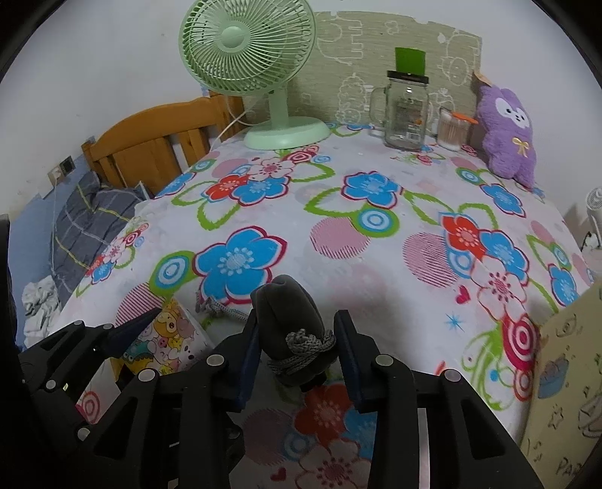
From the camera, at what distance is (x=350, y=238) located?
0.672 ft

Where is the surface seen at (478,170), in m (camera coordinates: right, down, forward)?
(0.313, -0.153, 0.293)

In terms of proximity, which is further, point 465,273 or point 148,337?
point 465,273

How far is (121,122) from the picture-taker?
543 millimetres

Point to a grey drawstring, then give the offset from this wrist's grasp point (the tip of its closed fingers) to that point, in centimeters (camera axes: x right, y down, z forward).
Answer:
(308, 342), offset (0.3, 0.1, -3.0)

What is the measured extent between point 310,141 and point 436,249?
0.961 feet

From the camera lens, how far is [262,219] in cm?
23.7

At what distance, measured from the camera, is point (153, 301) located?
177mm

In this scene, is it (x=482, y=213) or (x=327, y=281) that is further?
(x=482, y=213)

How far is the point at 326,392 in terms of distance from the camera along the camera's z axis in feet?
0.39

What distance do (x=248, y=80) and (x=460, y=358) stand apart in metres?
0.40

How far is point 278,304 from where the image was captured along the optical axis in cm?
10.5

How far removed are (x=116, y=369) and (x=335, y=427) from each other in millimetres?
136

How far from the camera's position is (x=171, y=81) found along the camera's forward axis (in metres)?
0.45

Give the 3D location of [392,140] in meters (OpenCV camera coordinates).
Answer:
(0.158, -0.200, 0.336)

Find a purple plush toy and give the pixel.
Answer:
[508, 131]

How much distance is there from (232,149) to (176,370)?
40.7cm

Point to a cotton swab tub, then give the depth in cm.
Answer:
(452,131), 32.5 cm

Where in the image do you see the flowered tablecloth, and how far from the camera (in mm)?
[376, 263], 182 mm

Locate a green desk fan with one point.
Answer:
(248,44)

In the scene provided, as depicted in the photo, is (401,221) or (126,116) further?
(126,116)

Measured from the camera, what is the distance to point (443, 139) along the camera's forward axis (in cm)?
35.3

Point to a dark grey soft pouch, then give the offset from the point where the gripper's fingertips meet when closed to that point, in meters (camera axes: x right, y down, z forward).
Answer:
(290, 312), offset (-0.005, -0.011, -0.025)
